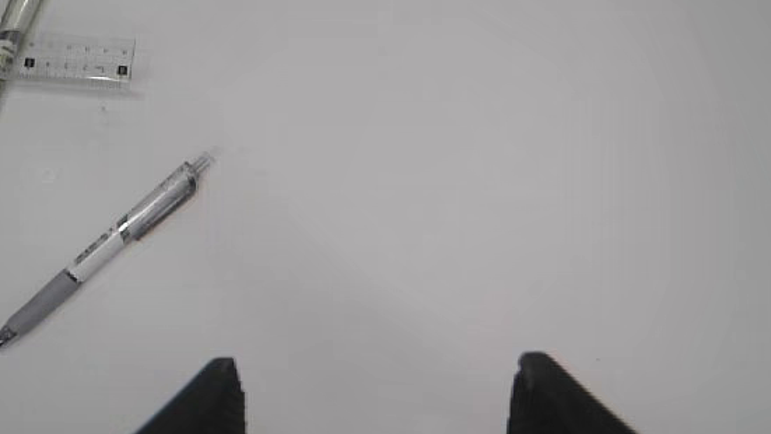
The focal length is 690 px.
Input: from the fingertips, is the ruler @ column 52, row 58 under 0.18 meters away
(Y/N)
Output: N
